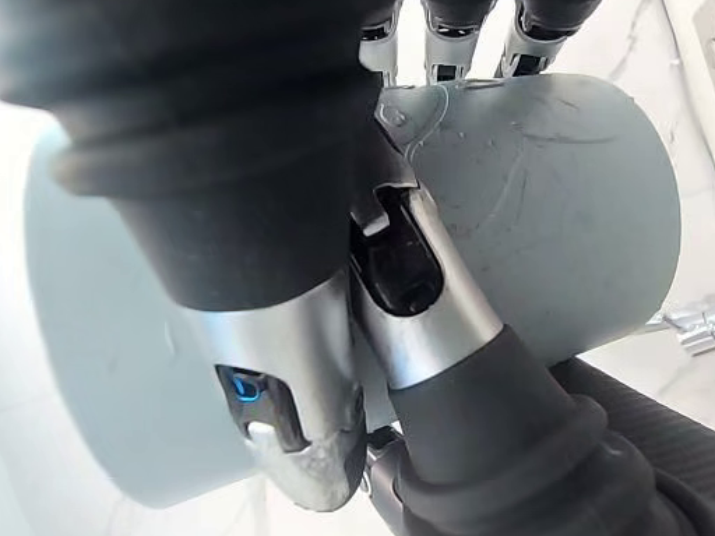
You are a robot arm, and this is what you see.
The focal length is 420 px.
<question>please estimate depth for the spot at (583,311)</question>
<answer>Approximately 0.108 meters.</answer>
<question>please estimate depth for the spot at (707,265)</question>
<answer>Approximately 0.500 meters.</answer>
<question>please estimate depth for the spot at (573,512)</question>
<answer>Approximately 0.069 meters.</answer>
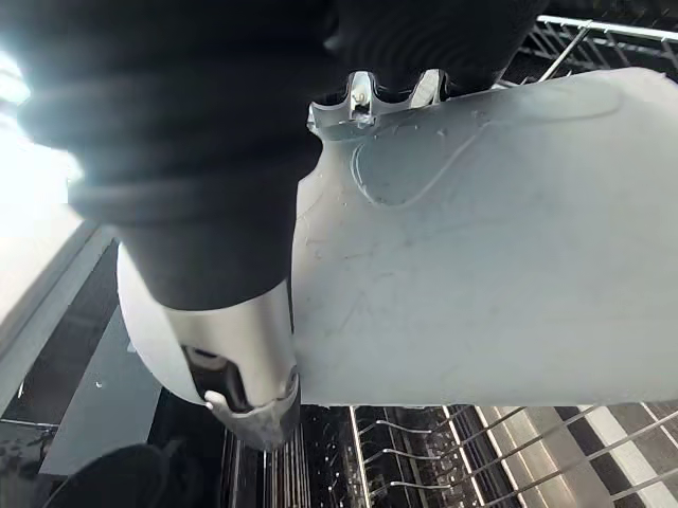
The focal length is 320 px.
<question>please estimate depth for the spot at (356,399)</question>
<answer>Approximately 0.090 meters.</answer>
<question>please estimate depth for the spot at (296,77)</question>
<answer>Approximately 0.051 meters.</answer>
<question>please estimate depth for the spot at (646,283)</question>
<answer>Approximately 0.070 meters.</answer>
